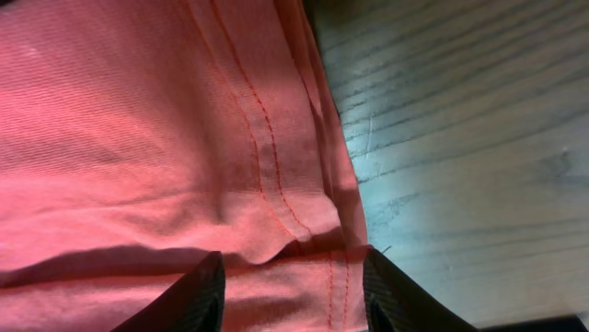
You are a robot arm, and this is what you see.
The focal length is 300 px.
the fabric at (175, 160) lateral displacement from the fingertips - 3.8 centimetres left
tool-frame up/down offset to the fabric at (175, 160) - 3.1 centimetres up
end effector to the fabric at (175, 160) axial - 1.8 centimetres
